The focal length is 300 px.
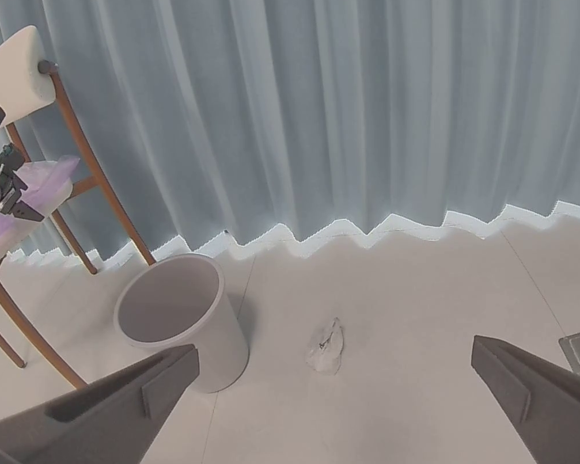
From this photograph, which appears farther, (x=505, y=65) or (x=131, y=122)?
(x=131, y=122)

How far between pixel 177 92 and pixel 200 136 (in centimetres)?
16.2

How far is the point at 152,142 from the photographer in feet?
2.60

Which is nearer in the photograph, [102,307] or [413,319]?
[413,319]

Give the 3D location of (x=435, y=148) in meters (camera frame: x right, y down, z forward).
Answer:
(0.385, -0.219, 0.716)

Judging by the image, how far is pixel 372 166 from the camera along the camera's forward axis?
781 millimetres

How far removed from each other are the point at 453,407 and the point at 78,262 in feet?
4.46

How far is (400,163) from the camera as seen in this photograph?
0.82m

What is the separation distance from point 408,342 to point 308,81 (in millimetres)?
673

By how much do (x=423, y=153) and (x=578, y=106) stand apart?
49.1 centimetres

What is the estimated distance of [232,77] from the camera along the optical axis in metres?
0.71

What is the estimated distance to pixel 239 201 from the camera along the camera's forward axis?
0.90m

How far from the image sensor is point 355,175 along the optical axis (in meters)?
0.82

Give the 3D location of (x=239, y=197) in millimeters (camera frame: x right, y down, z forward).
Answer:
(-151, -100, 892)

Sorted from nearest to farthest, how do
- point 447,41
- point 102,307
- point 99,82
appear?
point 447,41
point 99,82
point 102,307

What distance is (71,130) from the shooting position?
64.7cm

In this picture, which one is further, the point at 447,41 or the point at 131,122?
the point at 131,122

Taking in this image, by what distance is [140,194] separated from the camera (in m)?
0.98

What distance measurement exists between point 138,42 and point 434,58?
734 millimetres

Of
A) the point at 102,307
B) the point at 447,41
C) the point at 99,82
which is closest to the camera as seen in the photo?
the point at 447,41

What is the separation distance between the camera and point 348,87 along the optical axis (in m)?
0.67

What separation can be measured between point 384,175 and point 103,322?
95.8 cm

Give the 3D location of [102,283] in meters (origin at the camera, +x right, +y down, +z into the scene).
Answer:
(-0.670, 0.190, 1.002)
